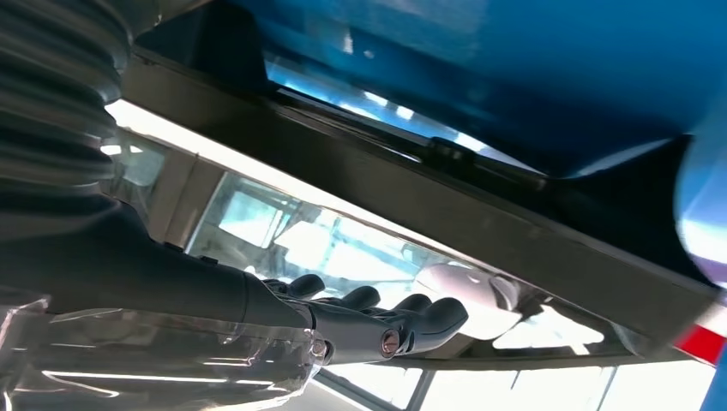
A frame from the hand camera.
Looking at this photo, what's the depth of point [482, 318], in cm? Round it. Use a full sentence. From where the picture was taken, point [482, 318] is about 79 centimeters away.
